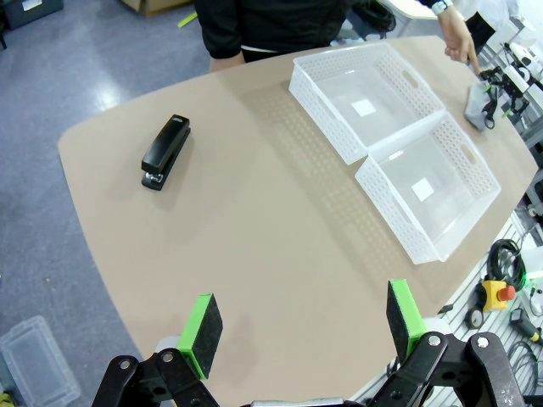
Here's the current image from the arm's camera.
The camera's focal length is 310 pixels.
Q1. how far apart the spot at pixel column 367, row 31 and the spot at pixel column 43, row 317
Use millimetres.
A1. Roughly 2364 millimetres.

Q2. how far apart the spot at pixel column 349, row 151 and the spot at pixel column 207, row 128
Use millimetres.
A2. Roughly 245 millimetres.

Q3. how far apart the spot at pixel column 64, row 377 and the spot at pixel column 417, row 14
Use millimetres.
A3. Roughly 2051 millimetres.

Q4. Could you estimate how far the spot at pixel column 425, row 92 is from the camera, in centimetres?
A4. Roughly 59.7 centimetres.

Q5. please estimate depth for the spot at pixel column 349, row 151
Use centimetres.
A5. Roughly 51.1 centimetres.

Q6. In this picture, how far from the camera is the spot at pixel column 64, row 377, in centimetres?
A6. Roughly 95.0 centimetres.

